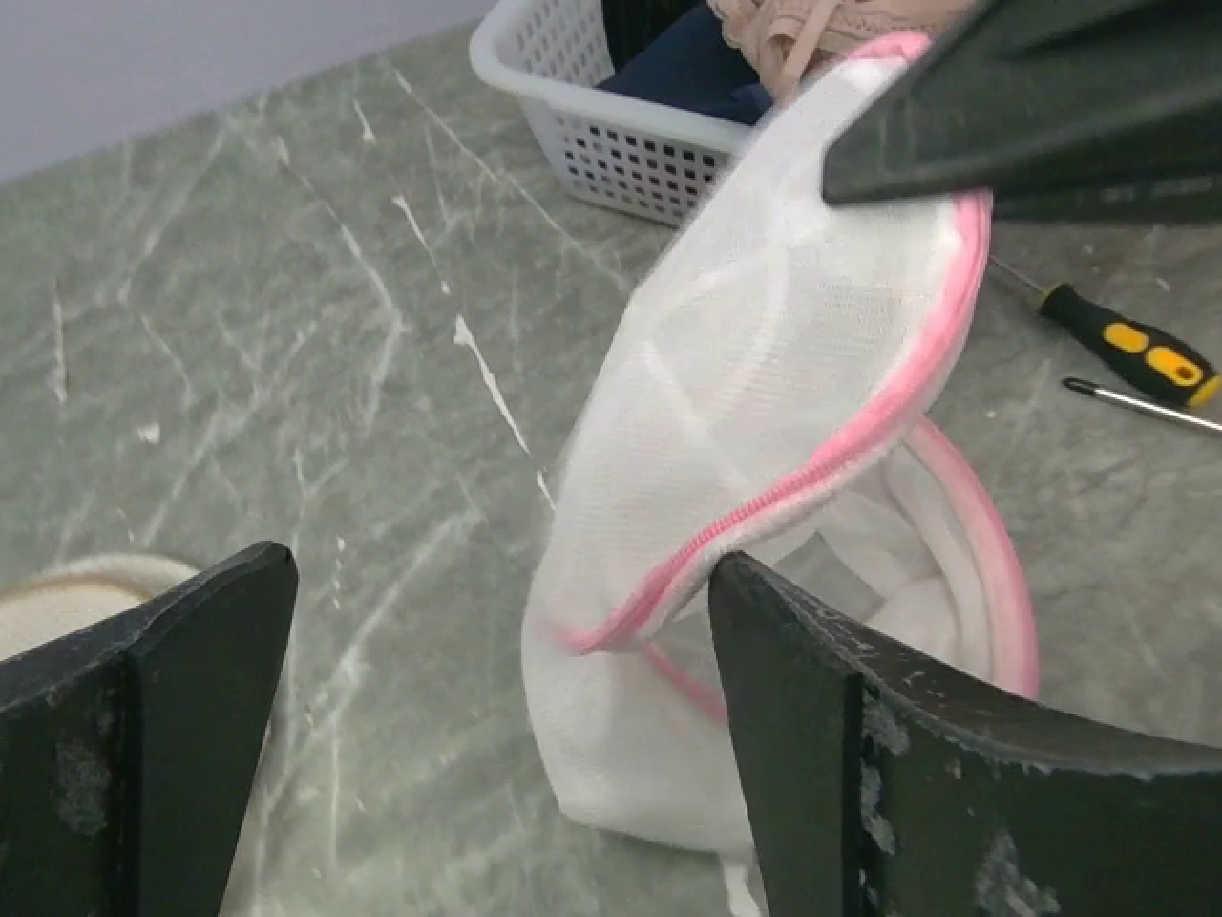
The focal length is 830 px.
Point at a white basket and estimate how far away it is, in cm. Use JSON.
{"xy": [638, 153], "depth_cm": 41.5}
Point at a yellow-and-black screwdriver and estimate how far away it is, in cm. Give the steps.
Pixel: (1150, 358)
Opposite edges: (1007, 263), (1209, 398)
Size in the image = sqrt((1209 - 1007)**2 + (398 - 263)**2) = 243 px
Real size ~ 11.6 cm
Depth = focal length * real size / size in the image = 830 * 11.6 / 243 = 39.6 cm
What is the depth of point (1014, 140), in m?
0.142
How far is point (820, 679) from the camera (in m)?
0.092
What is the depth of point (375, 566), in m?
0.389
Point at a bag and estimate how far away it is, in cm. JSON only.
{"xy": [757, 447], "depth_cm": 16.9}
